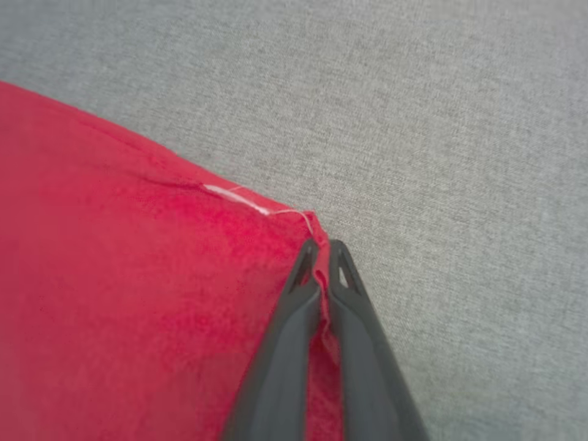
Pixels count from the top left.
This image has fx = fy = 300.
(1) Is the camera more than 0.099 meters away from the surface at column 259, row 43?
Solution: Yes.
